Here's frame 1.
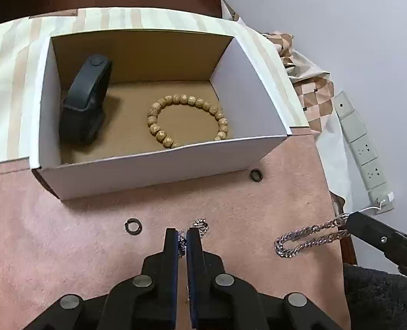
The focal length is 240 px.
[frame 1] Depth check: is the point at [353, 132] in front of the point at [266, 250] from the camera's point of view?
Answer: no
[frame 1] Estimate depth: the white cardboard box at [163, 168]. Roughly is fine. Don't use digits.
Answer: sixteen centimetres
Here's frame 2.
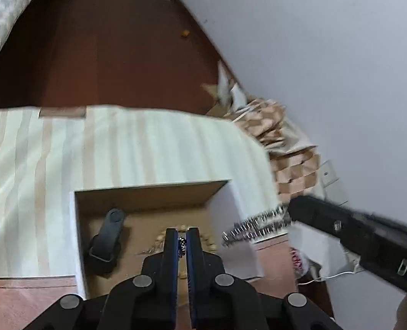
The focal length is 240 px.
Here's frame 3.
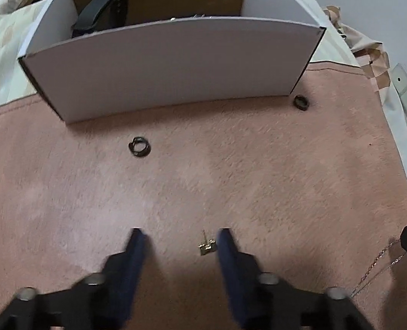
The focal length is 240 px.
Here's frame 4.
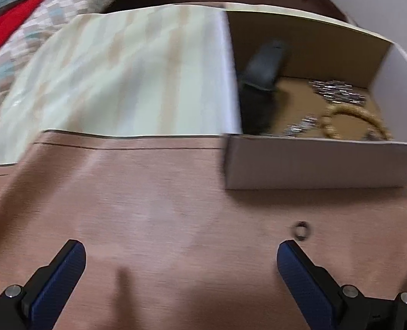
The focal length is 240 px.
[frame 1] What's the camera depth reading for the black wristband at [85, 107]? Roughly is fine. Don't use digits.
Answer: fifteen centimetres
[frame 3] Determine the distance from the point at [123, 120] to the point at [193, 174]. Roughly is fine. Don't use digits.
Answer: six centimetres
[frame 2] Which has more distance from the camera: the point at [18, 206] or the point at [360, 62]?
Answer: the point at [360, 62]
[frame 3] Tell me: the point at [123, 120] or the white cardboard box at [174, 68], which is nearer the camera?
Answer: the white cardboard box at [174, 68]
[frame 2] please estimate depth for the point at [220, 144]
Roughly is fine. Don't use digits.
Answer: thirty-nine centimetres
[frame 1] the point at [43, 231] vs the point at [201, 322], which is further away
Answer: the point at [43, 231]
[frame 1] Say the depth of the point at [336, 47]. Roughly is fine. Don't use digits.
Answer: sixty-seven centimetres
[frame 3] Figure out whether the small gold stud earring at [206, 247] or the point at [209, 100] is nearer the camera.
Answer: the small gold stud earring at [206, 247]
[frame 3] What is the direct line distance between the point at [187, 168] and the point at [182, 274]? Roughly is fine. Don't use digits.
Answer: six centimetres
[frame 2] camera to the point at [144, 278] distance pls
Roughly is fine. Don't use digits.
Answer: eight centimetres
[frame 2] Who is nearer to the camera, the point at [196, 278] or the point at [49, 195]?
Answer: the point at [196, 278]
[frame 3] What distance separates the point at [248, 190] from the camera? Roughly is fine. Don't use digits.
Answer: fourteen centimetres
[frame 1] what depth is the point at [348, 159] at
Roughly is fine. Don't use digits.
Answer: seventy-three centimetres
